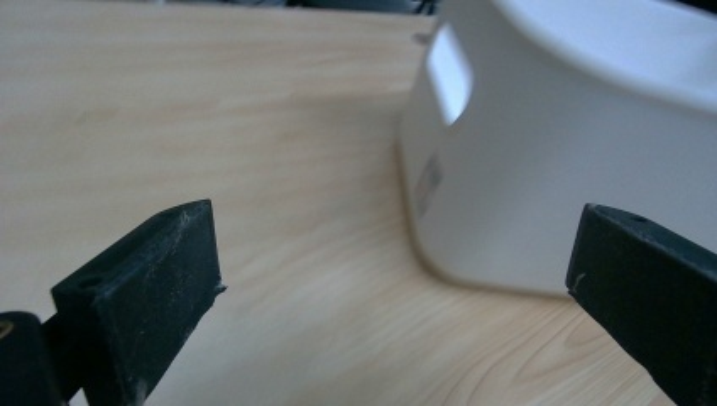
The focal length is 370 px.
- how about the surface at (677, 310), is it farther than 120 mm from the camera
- No
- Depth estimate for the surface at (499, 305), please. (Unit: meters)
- 0.24 m
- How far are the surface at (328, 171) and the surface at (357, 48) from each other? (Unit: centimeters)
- 23 cm
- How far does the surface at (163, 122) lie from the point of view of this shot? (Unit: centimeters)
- 28 cm
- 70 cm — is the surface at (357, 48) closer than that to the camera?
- Yes
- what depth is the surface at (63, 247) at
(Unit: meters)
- 0.19 m
